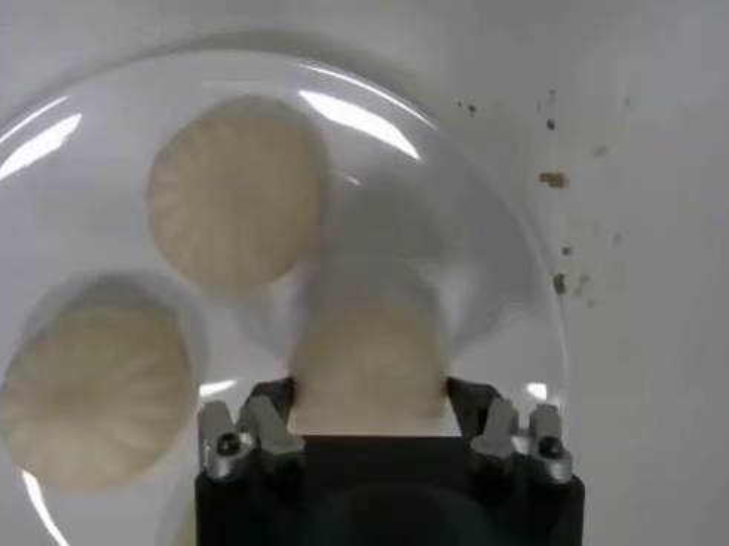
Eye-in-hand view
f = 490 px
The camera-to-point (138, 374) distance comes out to 21 cm.
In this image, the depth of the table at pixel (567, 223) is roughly 26 cm.
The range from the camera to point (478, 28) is 26 cm.
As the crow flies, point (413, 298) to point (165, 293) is 12 cm.
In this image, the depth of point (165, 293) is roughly 23 cm.
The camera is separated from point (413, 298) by 25 cm.
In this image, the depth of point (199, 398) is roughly 24 cm.
